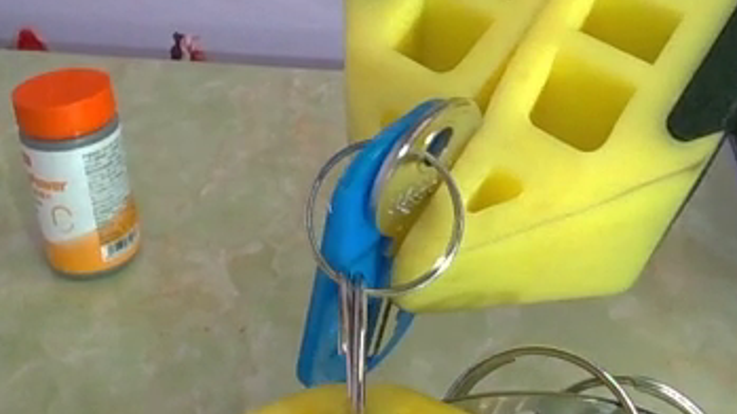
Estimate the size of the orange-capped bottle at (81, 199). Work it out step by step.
Real span: about 11.6 cm
Endpoints: (58, 69), (95, 275)
Span in pixels = sqrt((95 - 58)^2 + (275 - 69)^2) = 209 px
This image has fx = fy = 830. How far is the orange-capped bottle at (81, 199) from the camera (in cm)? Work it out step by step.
Depth = focal length * real span / span in pixels = 830 * 11.6 / 209 = 46.1 cm
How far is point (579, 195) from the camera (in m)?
0.094
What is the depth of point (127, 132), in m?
0.631
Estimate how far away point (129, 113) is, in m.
0.658
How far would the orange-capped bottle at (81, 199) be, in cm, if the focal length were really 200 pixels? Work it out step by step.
Depth = focal length * real span / span in pixels = 200 * 11.6 / 209 = 11.1 cm
